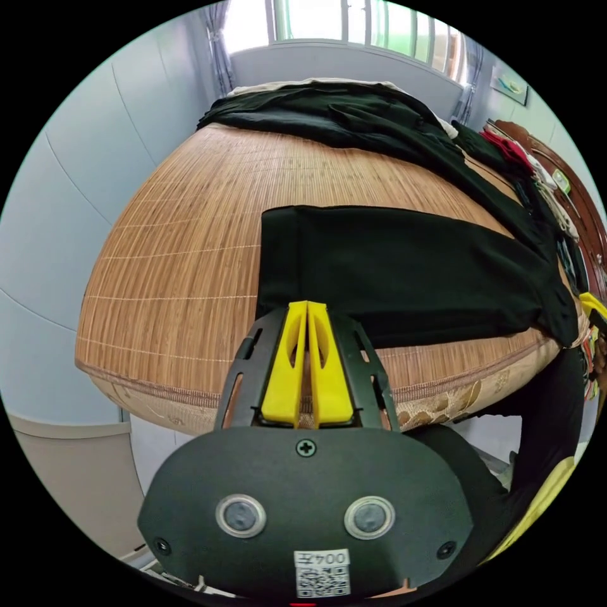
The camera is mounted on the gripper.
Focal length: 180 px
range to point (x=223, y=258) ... 11.6 inches
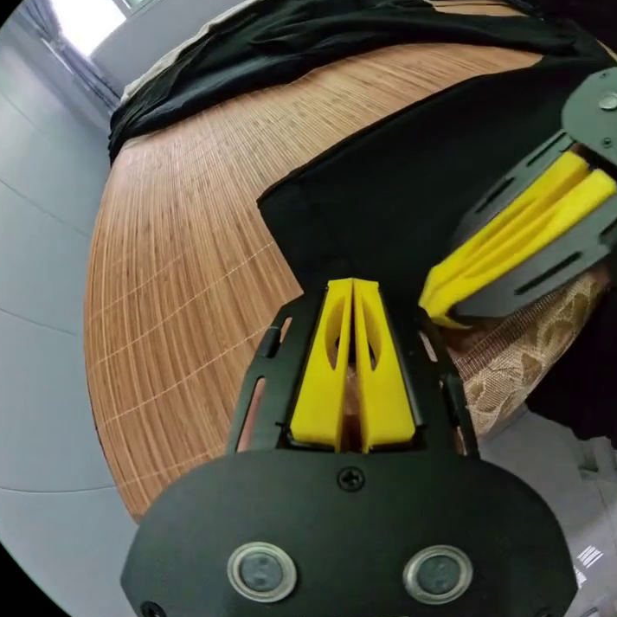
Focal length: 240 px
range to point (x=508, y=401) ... 7.4 inches
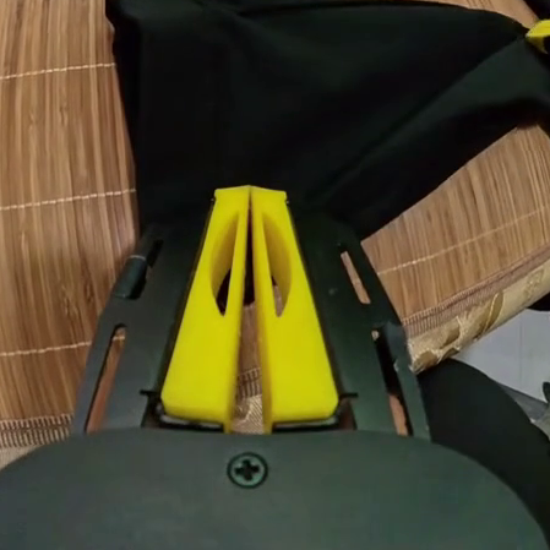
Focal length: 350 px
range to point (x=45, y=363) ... 7.9 inches
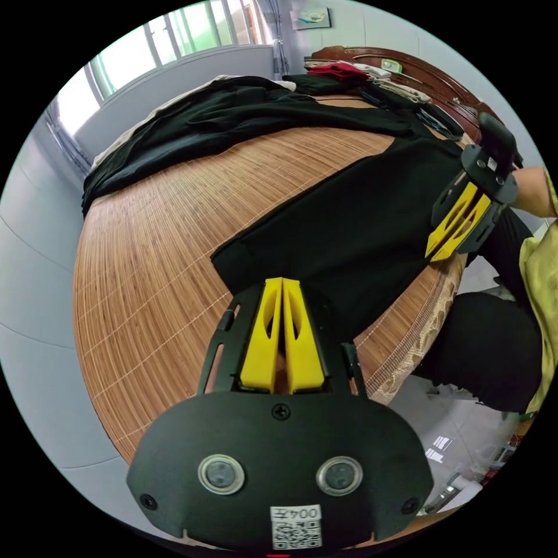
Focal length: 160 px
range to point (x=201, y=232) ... 12.3 inches
